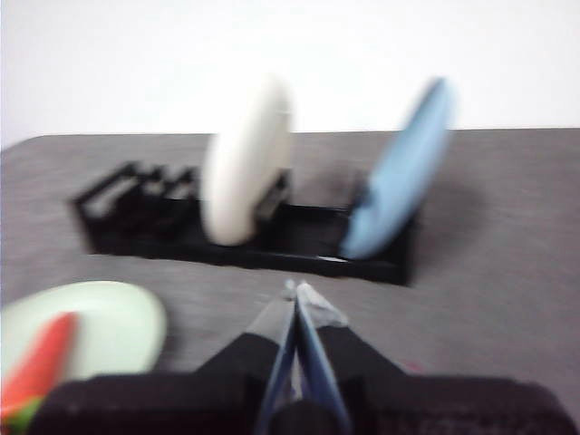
Tell me which of the surface at <375, 105> and the surface at <416, 273> is more distant from the lens.
Answer: The surface at <375, 105>
I'd like to know which is nearer the camera: the surface at <252, 39> or the surface at <371, 168>.
Answer: The surface at <371, 168>
Need depth of the surface at <60, 291> from the camera. (in cm)
Answer: 44.3 centimetres
How do the surface at <309, 15> and the surface at <217, 148> compare, which is closer to the camera?
Answer: The surface at <217, 148>
Say how far the surface at <217, 148> is from the surface at <371, 168>. (in cm)
Answer: 33.3 centimetres
